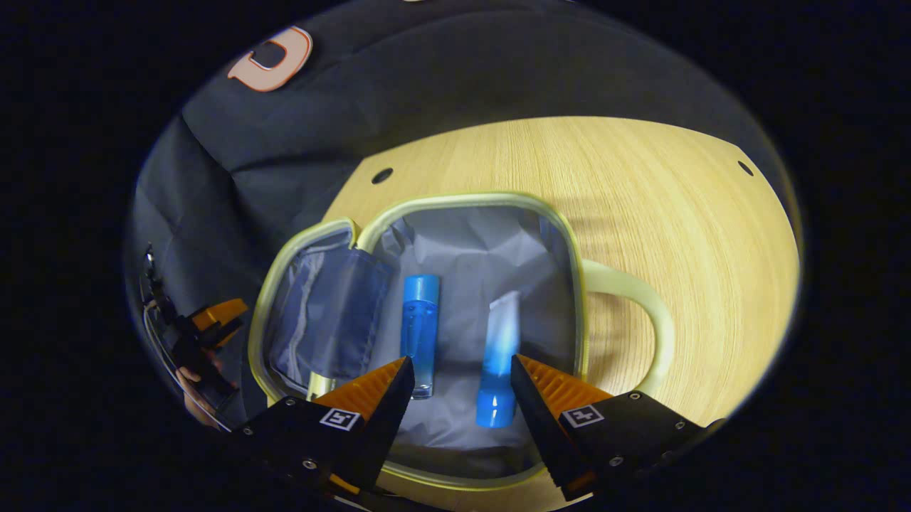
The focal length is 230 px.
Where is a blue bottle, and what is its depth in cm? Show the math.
Position in the image: (420, 331)
Opposite edges: (400, 335), (436, 337)
Size in the image = sqrt((436 - 400)^2 + (337 - 335)^2) = 36 px
Actual size: about 3.6 cm
Depth = focal length * actual size / size in the image = 230 * 3.6 / 36 = 23.0 cm
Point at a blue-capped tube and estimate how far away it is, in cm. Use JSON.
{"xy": [498, 363], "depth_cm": 15.9}
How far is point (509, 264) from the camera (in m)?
0.238
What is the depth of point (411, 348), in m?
0.204
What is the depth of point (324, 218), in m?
0.449
